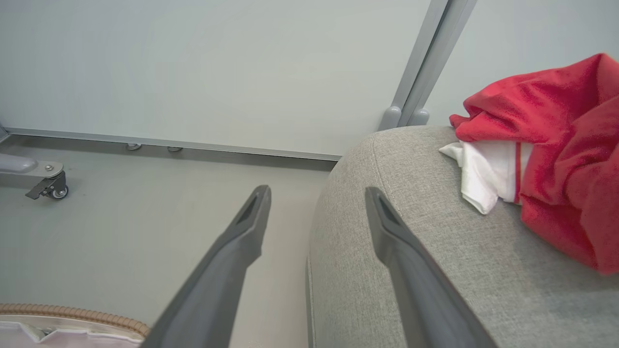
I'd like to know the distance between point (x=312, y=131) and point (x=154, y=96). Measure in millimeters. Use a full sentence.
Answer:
The estimated distance from point (x=154, y=96) to point (x=312, y=131) is 361 millimeters.
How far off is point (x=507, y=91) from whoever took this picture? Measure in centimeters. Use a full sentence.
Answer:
Along the camera's viewing axis, point (x=507, y=91) is 18.9 centimeters out.
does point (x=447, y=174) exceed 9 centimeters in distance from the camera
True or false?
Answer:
True.
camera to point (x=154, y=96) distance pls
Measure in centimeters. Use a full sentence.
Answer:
The camera is separated from point (x=154, y=96) by 51.1 centimeters.
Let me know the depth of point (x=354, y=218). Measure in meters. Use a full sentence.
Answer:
From where the picture was taken, point (x=354, y=218) is about 0.227 meters away.
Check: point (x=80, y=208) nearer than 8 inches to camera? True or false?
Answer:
False.
